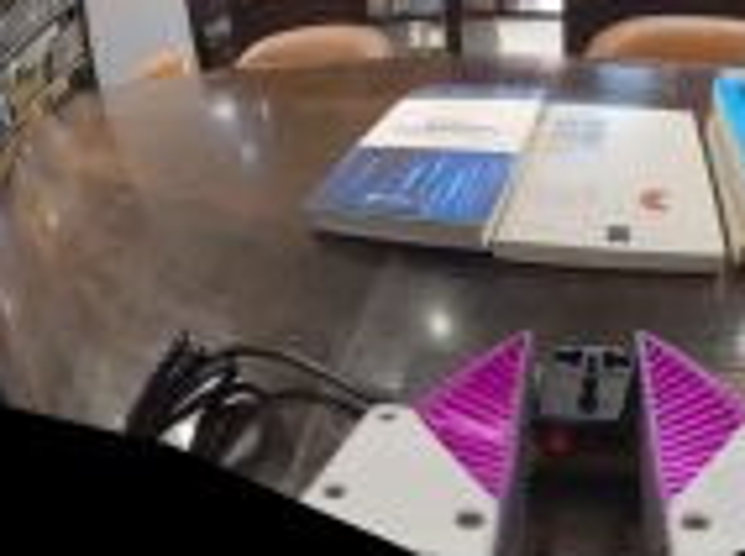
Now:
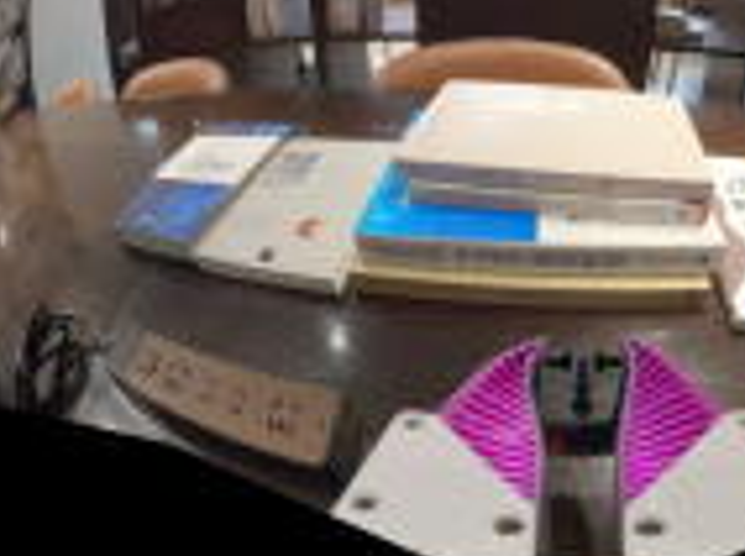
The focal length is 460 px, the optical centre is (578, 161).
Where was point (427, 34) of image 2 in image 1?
[579, 12]
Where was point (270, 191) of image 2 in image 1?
[567, 161]
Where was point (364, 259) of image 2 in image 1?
out of view
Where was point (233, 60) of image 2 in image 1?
hidden
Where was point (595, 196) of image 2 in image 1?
out of view
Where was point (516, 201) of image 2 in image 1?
out of view
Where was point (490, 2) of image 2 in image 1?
out of view
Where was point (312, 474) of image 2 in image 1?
out of view
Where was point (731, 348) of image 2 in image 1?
out of view
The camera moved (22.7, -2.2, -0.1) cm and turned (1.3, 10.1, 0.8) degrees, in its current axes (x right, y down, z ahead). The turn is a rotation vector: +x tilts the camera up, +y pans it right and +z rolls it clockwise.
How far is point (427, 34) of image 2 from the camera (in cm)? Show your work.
Same point in image 1: (579, 12)
Lens distortion: too large to triangulate
Depth by eye: about 140.0 cm
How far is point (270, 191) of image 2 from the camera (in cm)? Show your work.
Same point in image 1: (567, 161)
Lens distortion: too large to triangulate
Depth by eye: about 37.7 cm
